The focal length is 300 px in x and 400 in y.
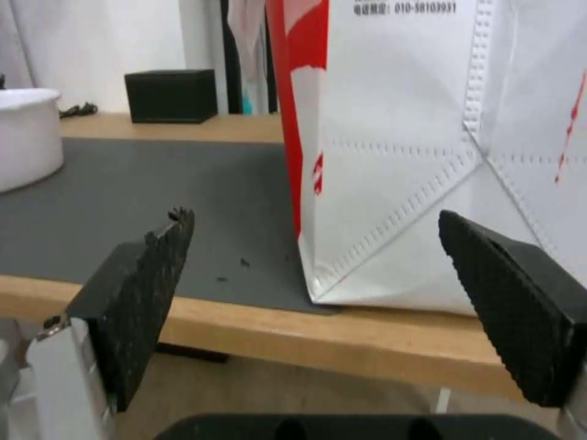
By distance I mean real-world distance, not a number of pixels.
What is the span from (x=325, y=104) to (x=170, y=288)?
15.0 centimetres

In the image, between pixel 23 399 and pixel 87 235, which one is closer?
pixel 23 399

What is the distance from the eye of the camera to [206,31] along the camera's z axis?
96.1 cm

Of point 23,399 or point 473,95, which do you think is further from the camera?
point 473,95

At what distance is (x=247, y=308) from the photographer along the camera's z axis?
0.264m

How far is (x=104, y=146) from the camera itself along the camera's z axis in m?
0.631

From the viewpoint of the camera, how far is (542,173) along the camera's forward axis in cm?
20.5

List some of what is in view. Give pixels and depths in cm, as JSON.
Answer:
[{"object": "bag", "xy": [440, 158], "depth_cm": 21.2}]

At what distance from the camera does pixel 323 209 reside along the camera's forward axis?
0.783 ft

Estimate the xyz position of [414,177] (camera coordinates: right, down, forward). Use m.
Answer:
(0.089, -0.024, 0.219)

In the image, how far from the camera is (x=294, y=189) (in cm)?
27.0

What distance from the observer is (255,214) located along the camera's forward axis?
0.381 metres

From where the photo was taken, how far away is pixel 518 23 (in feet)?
0.596

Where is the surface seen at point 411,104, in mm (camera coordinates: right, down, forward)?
(81, -61, 205)

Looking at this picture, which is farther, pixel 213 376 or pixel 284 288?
pixel 213 376

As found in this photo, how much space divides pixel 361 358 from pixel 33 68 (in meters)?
1.204

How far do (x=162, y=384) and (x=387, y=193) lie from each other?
1.240 meters
